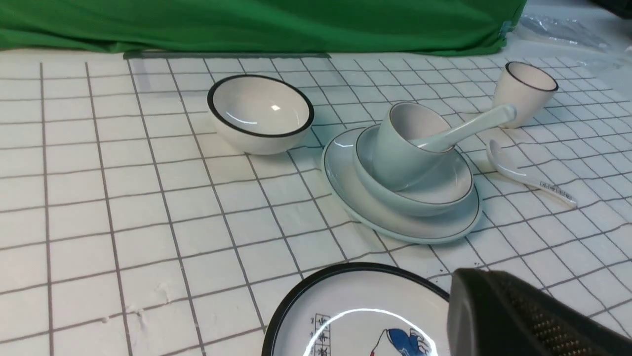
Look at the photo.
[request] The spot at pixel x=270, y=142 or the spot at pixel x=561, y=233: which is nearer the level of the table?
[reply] the spot at pixel x=561, y=233
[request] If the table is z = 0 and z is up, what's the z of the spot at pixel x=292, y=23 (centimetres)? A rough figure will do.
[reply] 4 centimeters
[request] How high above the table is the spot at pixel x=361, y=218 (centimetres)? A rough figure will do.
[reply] 2 centimeters
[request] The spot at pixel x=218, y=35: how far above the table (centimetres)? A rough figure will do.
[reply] 2 centimeters
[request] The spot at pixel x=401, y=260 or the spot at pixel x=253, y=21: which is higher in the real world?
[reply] the spot at pixel x=253, y=21
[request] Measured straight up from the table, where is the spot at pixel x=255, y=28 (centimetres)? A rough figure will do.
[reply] 3 centimeters
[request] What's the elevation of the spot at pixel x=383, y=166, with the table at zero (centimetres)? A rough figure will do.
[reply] 5 centimeters
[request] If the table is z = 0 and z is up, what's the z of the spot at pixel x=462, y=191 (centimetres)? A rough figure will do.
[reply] 5 centimeters
